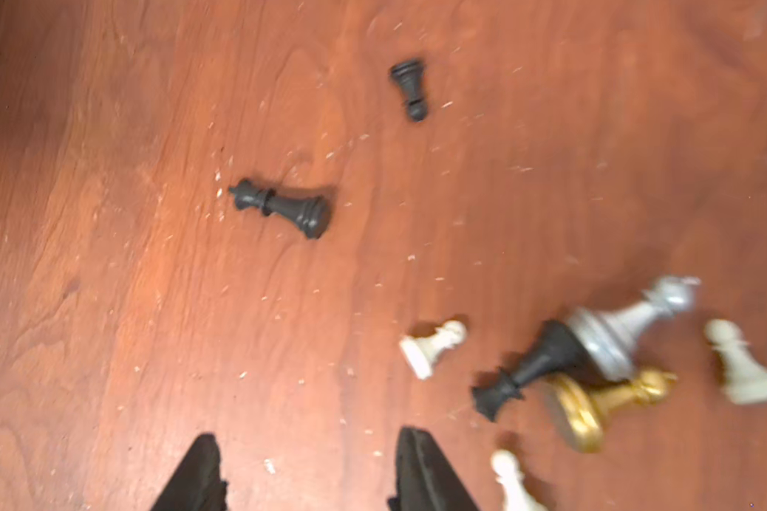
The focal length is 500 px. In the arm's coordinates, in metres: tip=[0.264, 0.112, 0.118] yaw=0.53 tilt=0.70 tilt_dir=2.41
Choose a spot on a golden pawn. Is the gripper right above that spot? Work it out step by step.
Golden pawn: at (584, 407)
Spot straight below the gripper: (387, 373)
Gap right in the picture ≈ 0.065 m
Gap up in the picture ≈ -0.003 m
Picture right, in the arm's axes = (cos(yaw), sin(yaw)) = (cos(0.53), sin(0.53)) = (0.863, 0.506)
Picture up, in the arm's axes = (-sin(yaw), cos(yaw)) = (-0.506, 0.863)
Move = gap right × picture right + gap up × picture up = 0.065 × (0.863, 0.506) + (-0.003) × (-0.506, 0.863) = (0.058, 0.030) m
Goal = tip + move = (0.264, 0.112) + (0.058, 0.030) = (0.322, 0.142) m
Distance to move = √(0.058² + 0.030²) = 0.065 m
Lined up (within 0.02 m)? 0.065 ≥ 0.02, so no
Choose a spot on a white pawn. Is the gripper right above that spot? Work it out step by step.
White pawn: at (751, 386)
Spot straight below the gripper: (387, 373)
Gap right in the picture ≈ 0.117 m
Gap up in the picture ≈ 0.004 m
Picture right, in the arm's axes = (cos(yaw), sin(yaw)) = (cos(0.53), sin(0.53)) = (0.863, 0.506)
Picture up, in the arm's axes = (-sin(yaw), cos(yaw)) = (-0.506, 0.863)
Move = gap right × picture right + gap up × picture up = 0.117 × (0.863, 0.506) + 0.004 × (-0.506, 0.863) = (0.099, 0.063) m
Goal = tip + move = (0.264, 0.112) + (0.099, 0.063) = (0.363, 0.175) m
Distance to move = √(0.099² + 0.063²) = 0.117 m
Lined up (within 0.02 m)? 0.117 ≥ 0.02, so no
